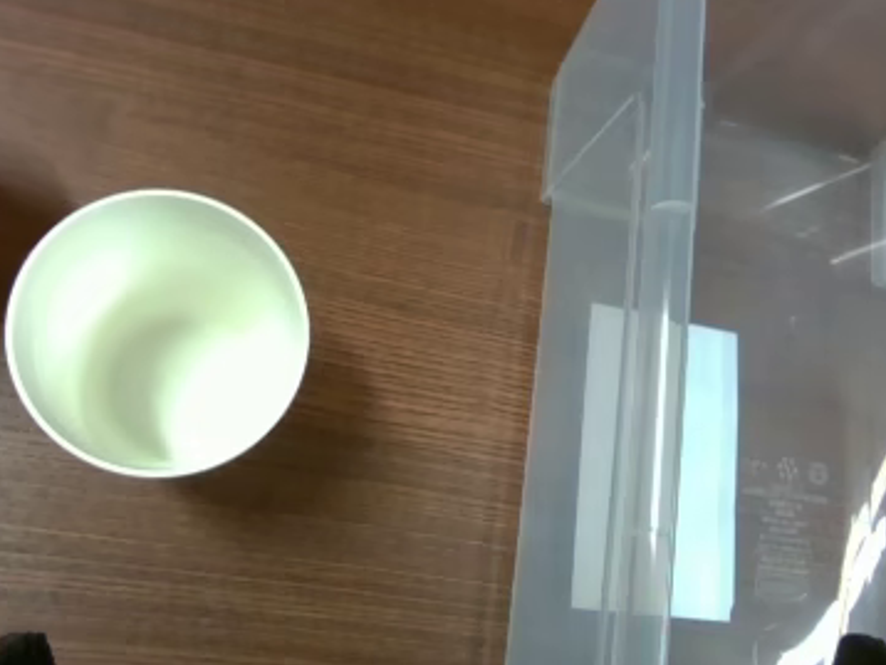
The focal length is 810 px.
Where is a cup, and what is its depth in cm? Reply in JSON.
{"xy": [159, 317], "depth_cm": 28.7}
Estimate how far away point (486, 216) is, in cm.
33.4
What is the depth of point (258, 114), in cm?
31.7
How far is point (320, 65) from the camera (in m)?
0.328
